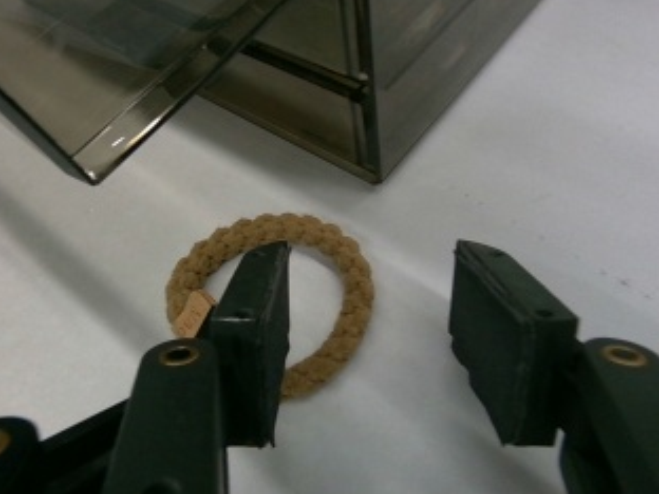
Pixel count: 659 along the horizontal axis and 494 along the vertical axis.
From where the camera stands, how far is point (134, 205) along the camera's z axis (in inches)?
6.10

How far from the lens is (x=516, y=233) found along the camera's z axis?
0.13 meters

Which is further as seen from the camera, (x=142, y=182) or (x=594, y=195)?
(x=142, y=182)

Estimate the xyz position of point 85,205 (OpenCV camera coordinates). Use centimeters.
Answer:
(-8.5, -1.4, 15.8)

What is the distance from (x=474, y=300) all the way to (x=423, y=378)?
0.04 meters

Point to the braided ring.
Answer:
[349,271]

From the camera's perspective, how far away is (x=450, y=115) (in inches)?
6.08

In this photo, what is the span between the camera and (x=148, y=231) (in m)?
0.15

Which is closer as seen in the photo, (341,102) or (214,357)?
(214,357)

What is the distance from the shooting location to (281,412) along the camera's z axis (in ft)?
0.37

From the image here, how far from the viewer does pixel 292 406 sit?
0.372 ft

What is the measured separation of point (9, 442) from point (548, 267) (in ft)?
0.39

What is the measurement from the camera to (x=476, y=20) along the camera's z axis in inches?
5.37

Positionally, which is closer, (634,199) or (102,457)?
(102,457)

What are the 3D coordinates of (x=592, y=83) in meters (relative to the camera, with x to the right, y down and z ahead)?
(0.088, -0.055, 0.153)

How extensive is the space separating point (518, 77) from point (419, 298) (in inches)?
3.60

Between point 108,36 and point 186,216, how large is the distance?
9.2 cm

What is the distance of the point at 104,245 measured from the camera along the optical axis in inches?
5.83
